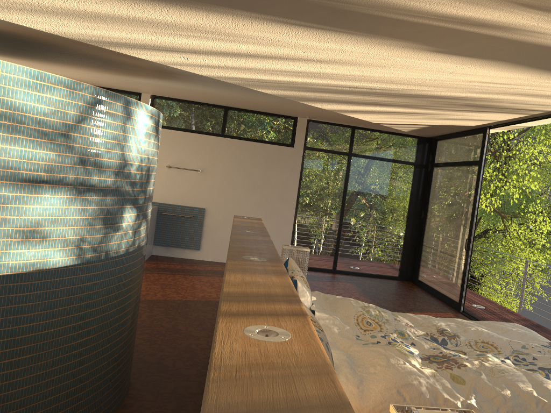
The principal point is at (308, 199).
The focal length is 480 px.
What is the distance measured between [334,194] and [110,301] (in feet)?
18.8

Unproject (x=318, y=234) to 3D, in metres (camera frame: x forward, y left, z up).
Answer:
(7.92, -0.17, -0.58)

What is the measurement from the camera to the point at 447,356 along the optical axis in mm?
2535

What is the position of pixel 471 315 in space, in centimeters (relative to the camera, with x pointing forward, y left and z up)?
(619, -211, -152)

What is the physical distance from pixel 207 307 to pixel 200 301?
0.22 metres

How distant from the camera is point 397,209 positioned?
319 inches

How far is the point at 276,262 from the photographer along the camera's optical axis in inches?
103

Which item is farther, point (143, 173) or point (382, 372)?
point (143, 173)

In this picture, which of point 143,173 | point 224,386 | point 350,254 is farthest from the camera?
point 350,254

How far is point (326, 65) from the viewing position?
8.21 ft

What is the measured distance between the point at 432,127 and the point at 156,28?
493 cm

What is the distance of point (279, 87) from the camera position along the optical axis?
310 cm

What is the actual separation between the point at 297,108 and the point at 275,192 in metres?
3.00

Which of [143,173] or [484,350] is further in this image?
[484,350]

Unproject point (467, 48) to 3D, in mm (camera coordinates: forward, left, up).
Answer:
(2200, -734, 698)

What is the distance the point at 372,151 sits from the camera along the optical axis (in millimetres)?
7983

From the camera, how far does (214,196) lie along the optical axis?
7544mm

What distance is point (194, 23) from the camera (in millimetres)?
1762

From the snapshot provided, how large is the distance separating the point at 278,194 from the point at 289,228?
1.92ft

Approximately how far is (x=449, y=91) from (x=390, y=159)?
4.64m

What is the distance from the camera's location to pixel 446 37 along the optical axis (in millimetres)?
2007

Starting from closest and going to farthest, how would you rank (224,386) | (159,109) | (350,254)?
(224,386), (159,109), (350,254)

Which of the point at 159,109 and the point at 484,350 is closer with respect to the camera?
the point at 484,350
